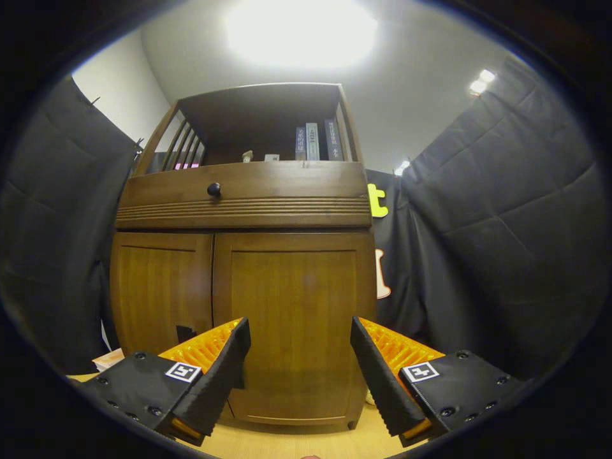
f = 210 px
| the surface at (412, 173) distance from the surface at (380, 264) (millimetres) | 710 |
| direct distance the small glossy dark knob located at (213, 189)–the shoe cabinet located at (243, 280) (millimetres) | 189 |
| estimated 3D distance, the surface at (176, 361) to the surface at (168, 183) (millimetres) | 418 |
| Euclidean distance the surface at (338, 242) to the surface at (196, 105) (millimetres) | 767 |
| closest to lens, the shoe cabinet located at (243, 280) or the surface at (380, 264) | shoe cabinet located at (243, 280) |
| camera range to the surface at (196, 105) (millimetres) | 560 |
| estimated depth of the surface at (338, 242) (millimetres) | 332 |
